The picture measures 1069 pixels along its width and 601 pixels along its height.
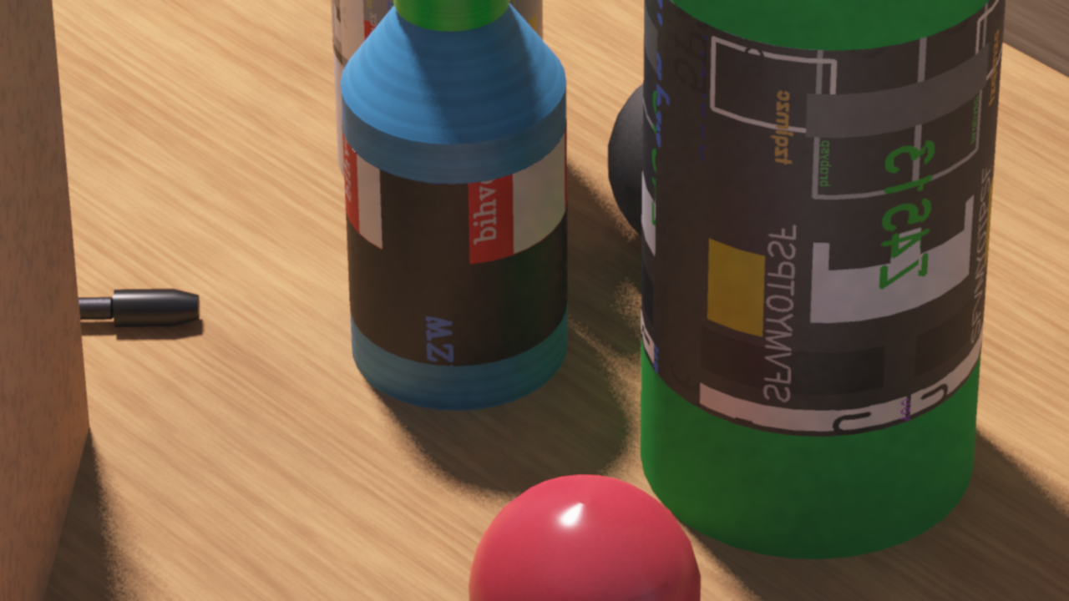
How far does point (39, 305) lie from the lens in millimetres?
1056

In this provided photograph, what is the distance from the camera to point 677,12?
1014 mm

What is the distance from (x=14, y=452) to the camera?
3.383ft

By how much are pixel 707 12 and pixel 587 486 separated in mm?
118

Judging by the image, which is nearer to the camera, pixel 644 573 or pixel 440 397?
pixel 644 573

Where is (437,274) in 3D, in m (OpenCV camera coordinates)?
(-0.025, -0.007, 1.113)

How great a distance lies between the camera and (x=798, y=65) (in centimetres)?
100.0

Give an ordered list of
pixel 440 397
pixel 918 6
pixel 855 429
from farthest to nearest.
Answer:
pixel 440 397
pixel 855 429
pixel 918 6

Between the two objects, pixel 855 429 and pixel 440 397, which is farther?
pixel 440 397

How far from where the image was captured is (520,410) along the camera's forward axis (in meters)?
1.14

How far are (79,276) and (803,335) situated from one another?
0.24 m

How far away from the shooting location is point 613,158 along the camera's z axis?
3.857 feet

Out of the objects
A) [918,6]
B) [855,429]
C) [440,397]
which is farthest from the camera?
[440,397]

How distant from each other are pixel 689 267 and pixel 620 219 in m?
0.16

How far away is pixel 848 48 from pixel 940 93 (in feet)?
0.10

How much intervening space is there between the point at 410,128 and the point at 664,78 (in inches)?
3.44

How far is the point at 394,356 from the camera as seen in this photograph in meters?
1.14

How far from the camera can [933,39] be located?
3.290 feet

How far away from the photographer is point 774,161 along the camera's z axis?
1018mm

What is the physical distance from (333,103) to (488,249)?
0.537 ft

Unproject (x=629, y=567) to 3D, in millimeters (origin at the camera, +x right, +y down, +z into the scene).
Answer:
(23, 63, 1010)

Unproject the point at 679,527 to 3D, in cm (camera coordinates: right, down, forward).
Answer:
(3.5, 5.5, 102.9)
